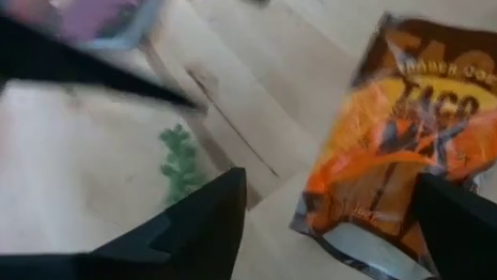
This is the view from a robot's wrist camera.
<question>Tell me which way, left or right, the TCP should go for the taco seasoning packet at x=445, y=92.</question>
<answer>right</answer>
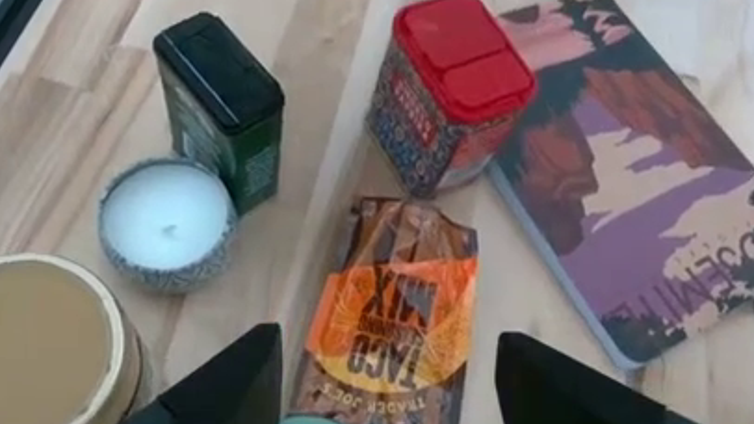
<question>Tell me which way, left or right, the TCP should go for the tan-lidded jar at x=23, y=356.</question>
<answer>left</answer>
